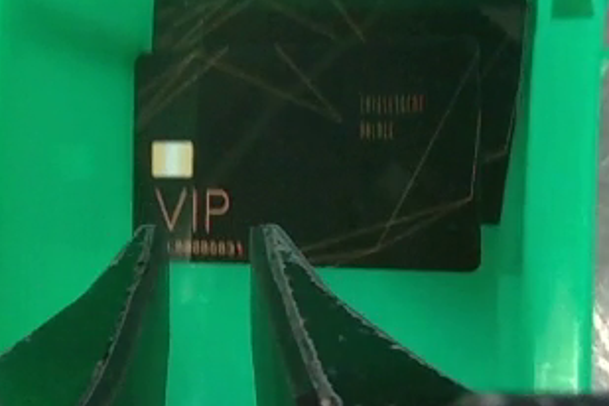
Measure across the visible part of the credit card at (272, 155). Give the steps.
Real span ≈ 8.4 cm
Edge pixels: (135, 155), (475, 155)
Span in the image = 475 − 135 = 340 px
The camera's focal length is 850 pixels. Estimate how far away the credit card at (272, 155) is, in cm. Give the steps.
Depth = focal length × real span / span in the image = 850 × 8.4 / 340 = 21.0 cm
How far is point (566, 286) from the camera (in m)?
0.134
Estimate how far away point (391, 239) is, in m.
0.200
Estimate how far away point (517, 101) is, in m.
0.191
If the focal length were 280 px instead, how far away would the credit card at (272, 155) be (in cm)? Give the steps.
Depth = focal length × real span / span in the image = 280 × 8.4 / 340 = 6.9 cm
